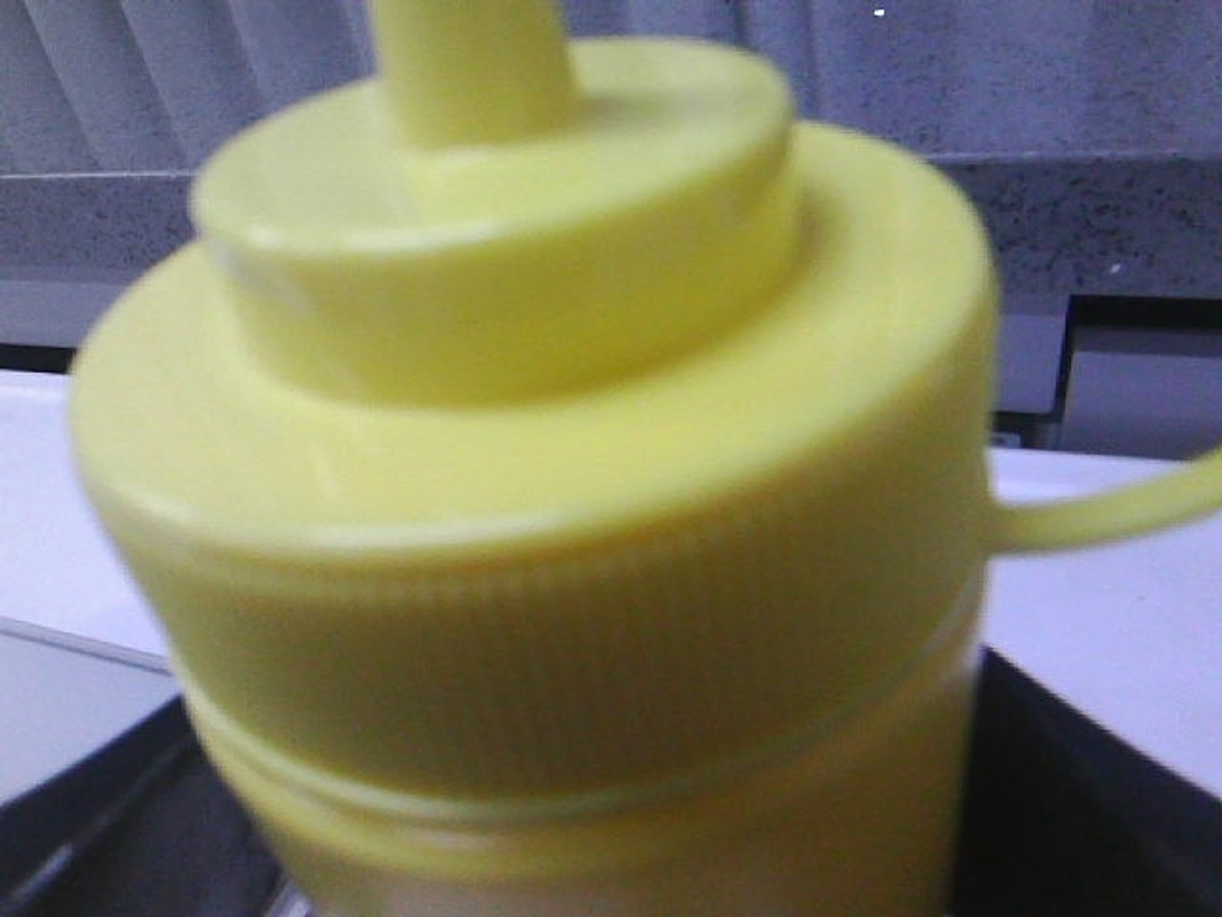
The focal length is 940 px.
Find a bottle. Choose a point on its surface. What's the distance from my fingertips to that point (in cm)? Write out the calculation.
Where the fingertips would meet: at (629, 694), depth ~ 11.7 cm
Bottle: at (531, 447), depth ~ 4.9 cm
Ahead = object depth - fingertip depth = 4.9 - 11.7 = -6.8 cm
Right of the fingertips ~ -0.7 cm
Down from the fingertips ~ -3.1 cm
Straight-line distance = sqrt(ahead**2 + right**2 + down**2) = sqrt((-6.8)**2 + (-0.7)**2 + (-3.1)**2) = 7.5 cm
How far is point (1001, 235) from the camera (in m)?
0.255
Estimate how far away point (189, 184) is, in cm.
34.0
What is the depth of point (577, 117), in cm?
5.7
